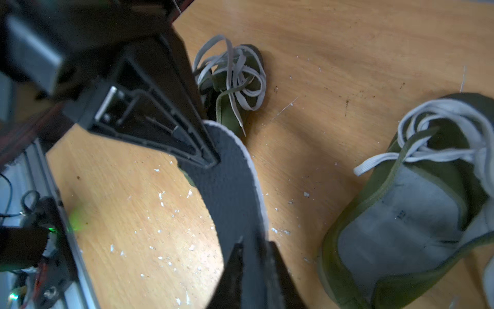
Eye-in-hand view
* **the green shoe near [417, 218] left or right of hand:** right
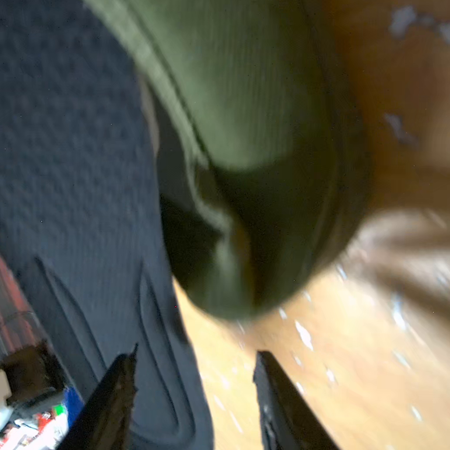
* **the insole left or right of hand:** left
